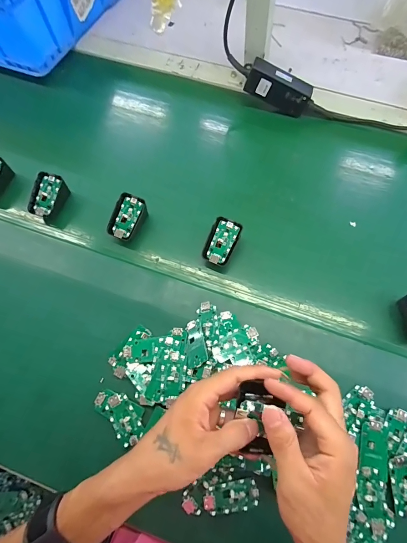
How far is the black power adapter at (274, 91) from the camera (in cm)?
54.6
